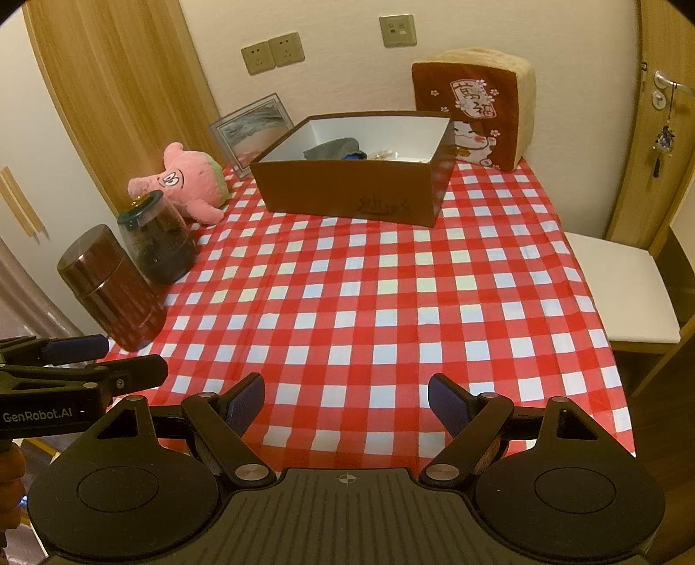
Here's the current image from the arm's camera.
Prompt: Check whether the distance from the camera to the white chair seat at [626, 295] exceeds 2000 millimetres. Yes or no?
Response: no

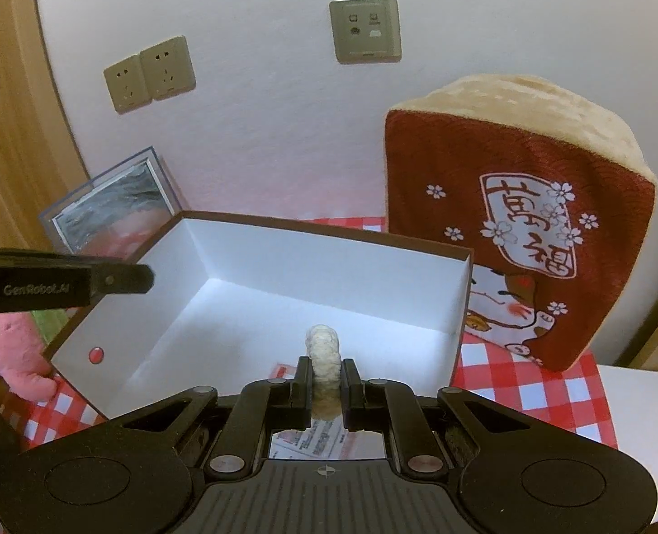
Prompt: Check whether the distance from the camera to the open box at [327, 231] exceeds 400 millimetres. Yes or no?
Response: no

